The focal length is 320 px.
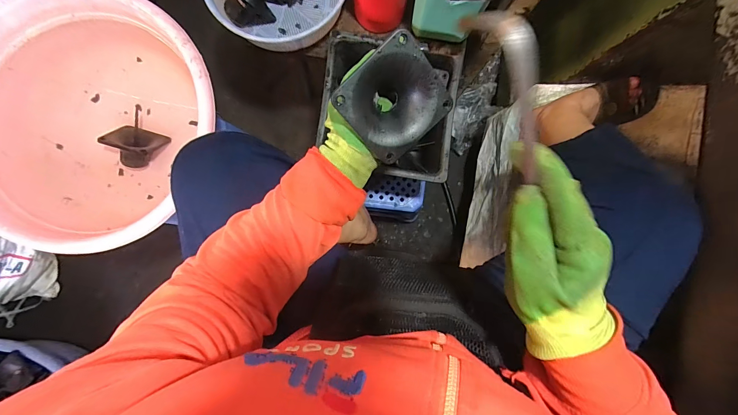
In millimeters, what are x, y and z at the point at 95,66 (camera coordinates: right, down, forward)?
(-511, -265, 596)

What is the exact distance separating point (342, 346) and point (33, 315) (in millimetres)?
1345

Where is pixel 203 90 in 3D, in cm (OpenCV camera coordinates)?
(-26.7, -18.9, 51.3)

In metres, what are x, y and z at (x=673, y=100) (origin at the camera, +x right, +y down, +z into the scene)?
(0.627, -0.221, 0.656)

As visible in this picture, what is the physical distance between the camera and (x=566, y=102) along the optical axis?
0.66m

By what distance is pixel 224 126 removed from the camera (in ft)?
2.31

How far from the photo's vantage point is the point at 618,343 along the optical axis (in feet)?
0.77

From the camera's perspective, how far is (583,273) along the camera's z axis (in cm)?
19.2

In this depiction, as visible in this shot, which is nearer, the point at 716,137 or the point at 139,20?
the point at 716,137

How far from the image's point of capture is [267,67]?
1.00 m

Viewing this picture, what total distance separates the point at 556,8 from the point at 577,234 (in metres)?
0.88

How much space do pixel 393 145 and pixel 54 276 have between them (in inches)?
50.65

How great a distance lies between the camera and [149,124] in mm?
606

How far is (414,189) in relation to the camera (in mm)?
784

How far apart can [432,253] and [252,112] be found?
0.78 m

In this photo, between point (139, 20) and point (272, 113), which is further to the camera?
point (272, 113)

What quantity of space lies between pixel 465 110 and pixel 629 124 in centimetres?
42.4

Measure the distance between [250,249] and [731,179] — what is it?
0.53 meters

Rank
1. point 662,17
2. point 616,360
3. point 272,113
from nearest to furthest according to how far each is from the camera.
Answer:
point 616,360 < point 662,17 < point 272,113

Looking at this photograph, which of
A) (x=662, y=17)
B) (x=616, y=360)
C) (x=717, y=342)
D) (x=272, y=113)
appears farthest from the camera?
(x=272, y=113)

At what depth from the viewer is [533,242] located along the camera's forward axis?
0.659 ft

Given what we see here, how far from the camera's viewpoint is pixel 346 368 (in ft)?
0.67

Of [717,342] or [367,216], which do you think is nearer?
[717,342]
